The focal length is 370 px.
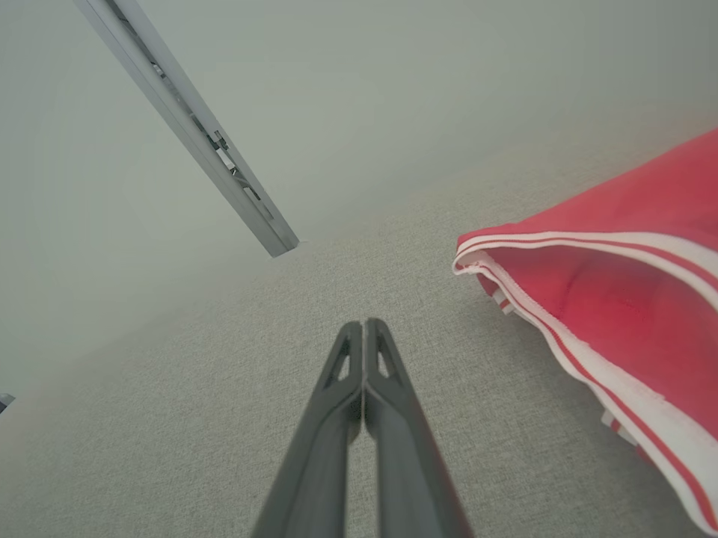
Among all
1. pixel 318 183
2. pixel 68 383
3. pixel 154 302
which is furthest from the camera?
pixel 154 302

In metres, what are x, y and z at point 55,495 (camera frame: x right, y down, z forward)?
(-0.268, 0.200, 0.300)

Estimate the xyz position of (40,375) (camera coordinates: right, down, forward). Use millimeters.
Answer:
(-908, 302, 1006)

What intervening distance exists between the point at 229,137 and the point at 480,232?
604 mm

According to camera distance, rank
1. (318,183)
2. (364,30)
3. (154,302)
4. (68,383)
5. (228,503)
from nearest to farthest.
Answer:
(228,503) → (68,383) → (364,30) → (318,183) → (154,302)

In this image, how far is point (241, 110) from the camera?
2.167ft

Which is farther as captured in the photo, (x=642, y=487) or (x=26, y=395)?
(x=26, y=395)

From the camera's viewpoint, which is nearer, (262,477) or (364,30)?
(262,477)

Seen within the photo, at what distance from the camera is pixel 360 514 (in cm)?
17.6

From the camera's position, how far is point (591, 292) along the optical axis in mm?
176

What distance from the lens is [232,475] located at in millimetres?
231

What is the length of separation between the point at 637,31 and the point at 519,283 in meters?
0.666

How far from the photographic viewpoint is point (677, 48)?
61.0 cm

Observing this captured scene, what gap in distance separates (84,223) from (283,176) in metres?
0.427

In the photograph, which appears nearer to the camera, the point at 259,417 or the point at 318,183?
the point at 259,417

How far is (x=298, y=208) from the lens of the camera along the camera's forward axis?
768 mm

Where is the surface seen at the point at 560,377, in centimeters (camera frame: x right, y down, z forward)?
(10.6, 5.7, 18.9)

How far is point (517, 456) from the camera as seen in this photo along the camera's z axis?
170 mm

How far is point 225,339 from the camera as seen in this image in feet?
1.199

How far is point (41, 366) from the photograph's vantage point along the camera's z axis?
987 mm

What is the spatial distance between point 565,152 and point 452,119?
0.343 m

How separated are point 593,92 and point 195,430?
2.562 ft

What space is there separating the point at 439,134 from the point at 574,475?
24.88 inches
